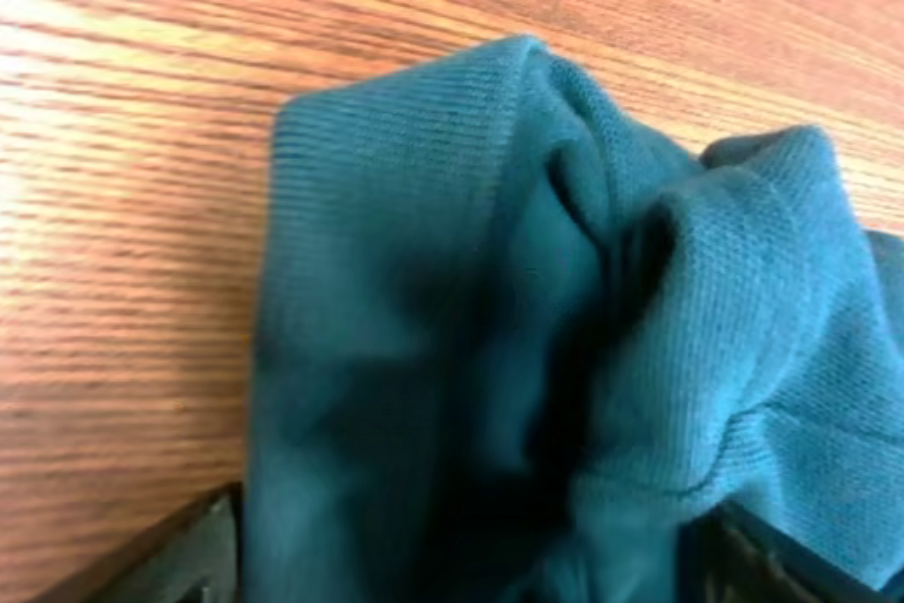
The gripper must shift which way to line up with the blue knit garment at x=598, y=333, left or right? right
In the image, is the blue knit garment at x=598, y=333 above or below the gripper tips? above
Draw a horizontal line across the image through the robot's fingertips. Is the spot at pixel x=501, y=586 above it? no
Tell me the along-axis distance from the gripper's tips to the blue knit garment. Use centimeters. 1
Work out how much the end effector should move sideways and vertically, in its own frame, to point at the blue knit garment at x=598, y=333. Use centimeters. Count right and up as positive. [2, 3]
